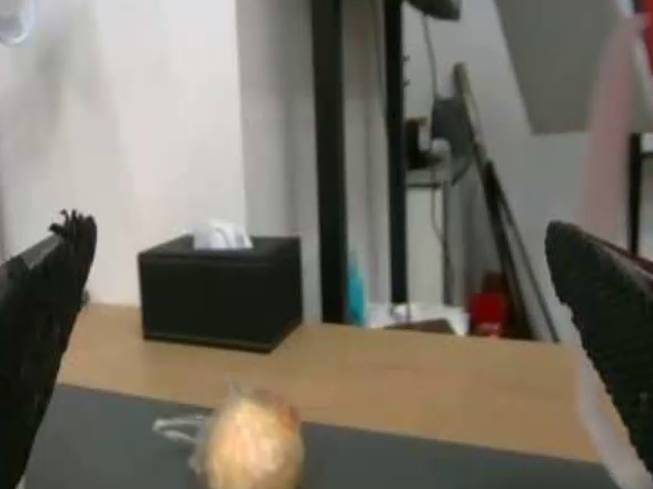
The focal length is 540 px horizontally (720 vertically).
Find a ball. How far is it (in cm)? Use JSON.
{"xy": [249, 450], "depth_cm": 40.1}
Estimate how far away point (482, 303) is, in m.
2.474
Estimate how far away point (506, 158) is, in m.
2.697
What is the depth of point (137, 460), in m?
0.483
